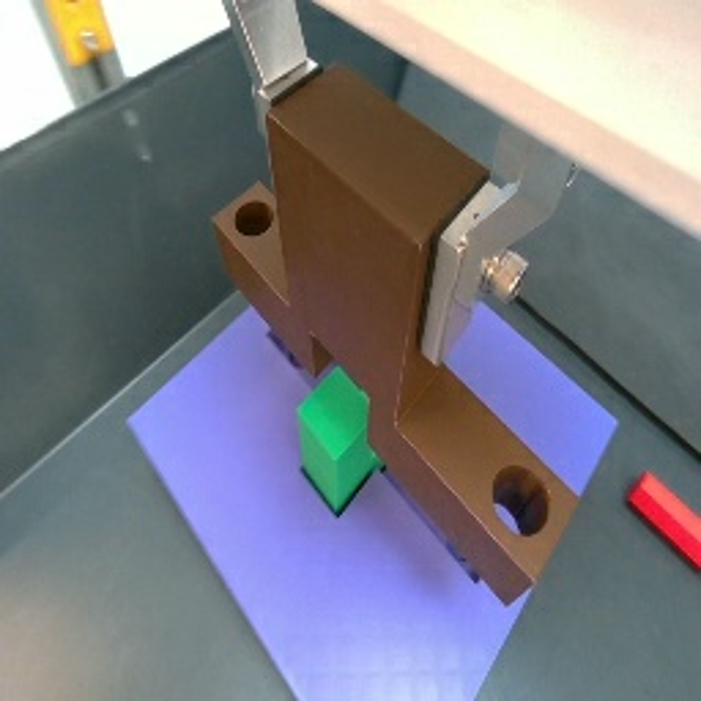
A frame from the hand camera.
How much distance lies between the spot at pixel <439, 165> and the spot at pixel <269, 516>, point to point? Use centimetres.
around 18.8 cm
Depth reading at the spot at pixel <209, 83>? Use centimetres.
around 32.0 cm
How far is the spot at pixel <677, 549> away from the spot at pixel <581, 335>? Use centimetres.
around 13.5 cm
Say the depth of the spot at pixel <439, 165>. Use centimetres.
around 11.4 cm
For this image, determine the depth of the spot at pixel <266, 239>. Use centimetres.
around 20.3 cm
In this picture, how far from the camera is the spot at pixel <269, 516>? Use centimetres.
around 25.0 cm
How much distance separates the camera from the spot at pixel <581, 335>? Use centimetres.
around 36.2 cm
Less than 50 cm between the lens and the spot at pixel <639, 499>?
yep
